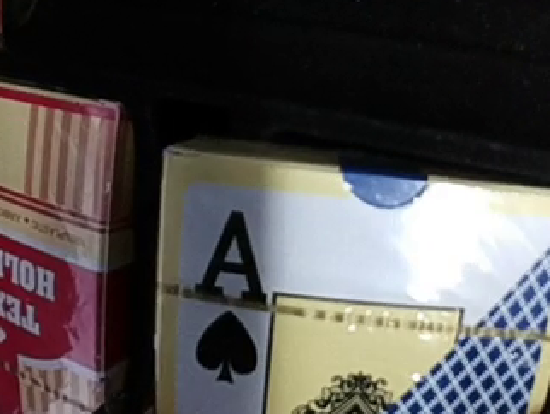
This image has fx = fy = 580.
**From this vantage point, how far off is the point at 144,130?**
The point at 144,130 lies at roughly 11.2 cm from the camera.

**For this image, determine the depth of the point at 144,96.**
The point at 144,96 is at a depth of 10.9 cm.

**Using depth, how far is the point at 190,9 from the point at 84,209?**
A string stretched from the point at 190,9 to the point at 84,209 would measure 4.8 cm.

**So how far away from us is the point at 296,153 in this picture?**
The camera sees the point at 296,153 at a depth of 9.0 cm.

